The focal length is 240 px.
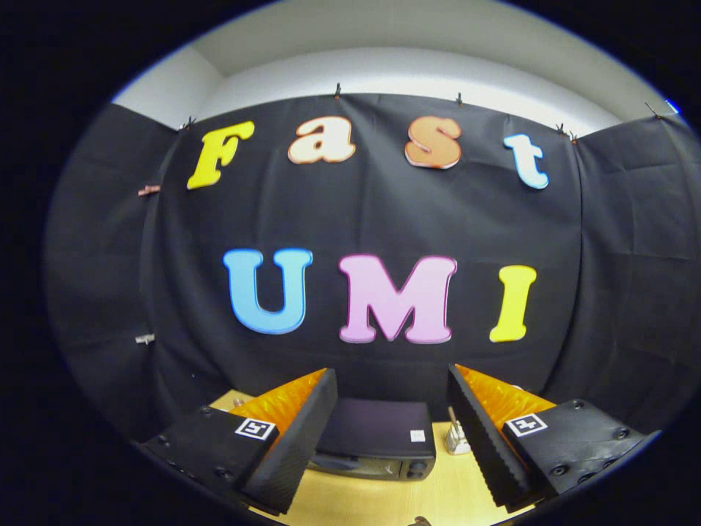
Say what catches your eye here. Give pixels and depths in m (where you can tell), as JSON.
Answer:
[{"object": "black toaster oven", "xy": [377, 440], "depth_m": 0.378}, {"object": "light wooden table", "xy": [387, 505]}]

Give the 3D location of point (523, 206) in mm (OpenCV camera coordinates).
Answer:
(574, -230, 619)

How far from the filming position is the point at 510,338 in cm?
64.4

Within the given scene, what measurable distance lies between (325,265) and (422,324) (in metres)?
0.365

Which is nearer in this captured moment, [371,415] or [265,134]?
[371,415]

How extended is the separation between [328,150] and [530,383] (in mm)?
1300

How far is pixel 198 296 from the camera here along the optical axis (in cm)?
78.0

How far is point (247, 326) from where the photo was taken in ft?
2.485

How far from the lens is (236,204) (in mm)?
742

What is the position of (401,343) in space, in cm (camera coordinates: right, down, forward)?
(15.3, 29.5, 69.4)

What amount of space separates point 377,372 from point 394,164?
784 mm

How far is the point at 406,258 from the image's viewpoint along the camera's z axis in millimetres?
681

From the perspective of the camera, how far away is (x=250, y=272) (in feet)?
2.438

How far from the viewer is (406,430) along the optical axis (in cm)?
40.8

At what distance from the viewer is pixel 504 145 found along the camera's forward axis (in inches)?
23.98

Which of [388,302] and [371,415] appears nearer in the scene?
[371,415]

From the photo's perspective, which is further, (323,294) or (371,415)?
(323,294)

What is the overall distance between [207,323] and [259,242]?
0.447 metres
